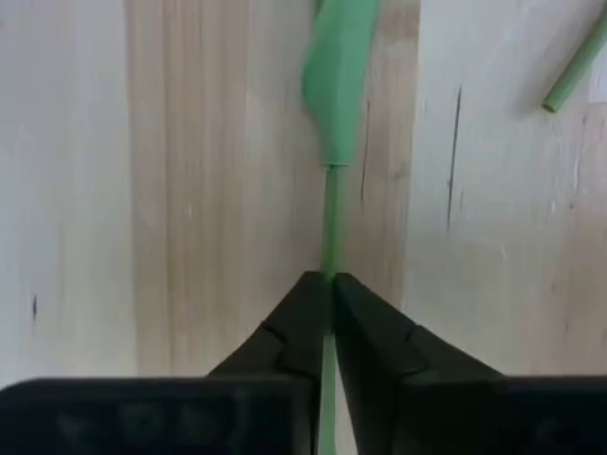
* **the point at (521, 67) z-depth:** 10 cm.
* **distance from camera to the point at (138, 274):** 10 cm.
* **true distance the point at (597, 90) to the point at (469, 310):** 6 cm.
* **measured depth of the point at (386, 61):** 10 cm.
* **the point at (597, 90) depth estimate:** 10 cm.
